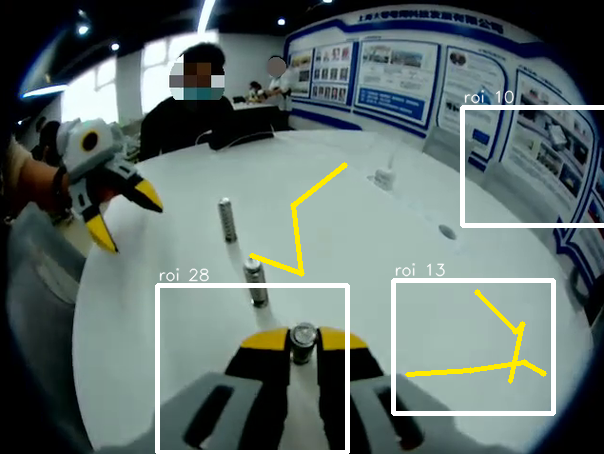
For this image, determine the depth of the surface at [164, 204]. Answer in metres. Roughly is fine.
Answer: 0.30
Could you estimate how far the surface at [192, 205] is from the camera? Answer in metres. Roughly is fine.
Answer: 0.30
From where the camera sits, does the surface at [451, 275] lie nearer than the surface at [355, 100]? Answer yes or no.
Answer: yes
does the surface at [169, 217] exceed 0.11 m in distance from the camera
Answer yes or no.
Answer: yes
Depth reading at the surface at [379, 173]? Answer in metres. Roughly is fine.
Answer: 0.37
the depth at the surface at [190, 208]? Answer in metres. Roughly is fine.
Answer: 0.29
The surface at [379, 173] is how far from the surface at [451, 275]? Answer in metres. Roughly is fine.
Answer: 0.24
